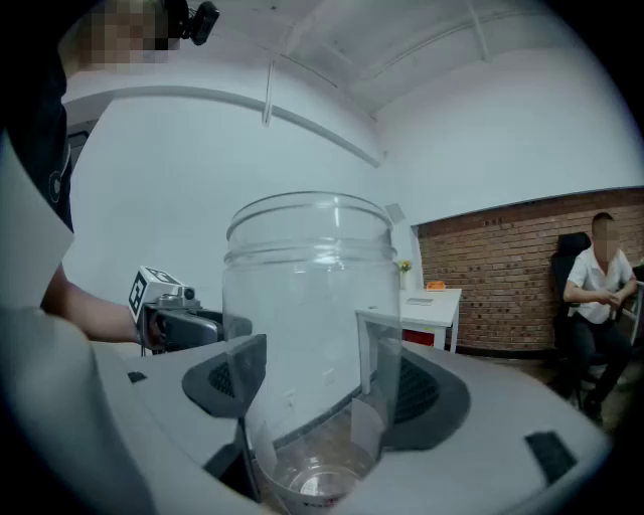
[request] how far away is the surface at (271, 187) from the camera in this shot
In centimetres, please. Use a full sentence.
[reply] The surface at (271, 187) appears at a camera distance of 73.4 cm.
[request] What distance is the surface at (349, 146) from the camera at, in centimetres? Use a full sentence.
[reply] The z-distance from the camera to the surface at (349, 146) is 116.6 cm.
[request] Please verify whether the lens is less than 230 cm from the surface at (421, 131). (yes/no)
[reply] Yes
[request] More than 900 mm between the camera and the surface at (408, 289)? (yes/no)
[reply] Yes
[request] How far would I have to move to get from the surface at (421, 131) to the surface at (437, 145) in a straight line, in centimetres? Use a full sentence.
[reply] From the surface at (421, 131) to the surface at (437, 145) it is 26.4 cm.
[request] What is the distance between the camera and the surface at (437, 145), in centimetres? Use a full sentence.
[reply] From the lens, the surface at (437, 145) is about 109.0 cm away.
